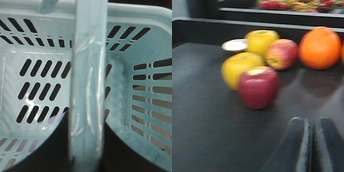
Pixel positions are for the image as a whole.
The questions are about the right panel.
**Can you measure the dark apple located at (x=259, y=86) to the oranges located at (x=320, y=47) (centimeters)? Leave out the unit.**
19.4

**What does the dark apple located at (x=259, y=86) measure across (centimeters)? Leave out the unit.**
7.6

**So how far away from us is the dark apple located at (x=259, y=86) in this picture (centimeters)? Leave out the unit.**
65.8

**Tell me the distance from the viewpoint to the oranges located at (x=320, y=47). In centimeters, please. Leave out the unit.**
79.6

